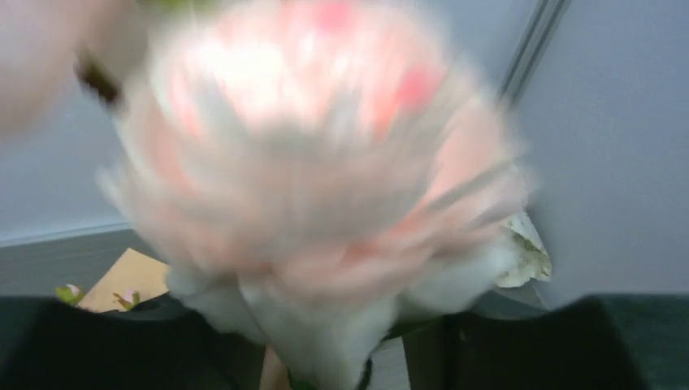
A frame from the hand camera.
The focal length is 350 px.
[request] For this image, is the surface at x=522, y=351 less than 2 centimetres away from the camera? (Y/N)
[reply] N
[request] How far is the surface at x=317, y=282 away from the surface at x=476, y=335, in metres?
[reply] 0.033 metres
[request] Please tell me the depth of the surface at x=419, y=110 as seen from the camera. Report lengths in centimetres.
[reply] 7.7 centimetres
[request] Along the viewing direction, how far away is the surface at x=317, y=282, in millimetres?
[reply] 74 millimetres
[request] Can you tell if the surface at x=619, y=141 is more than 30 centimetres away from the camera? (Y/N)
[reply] Y
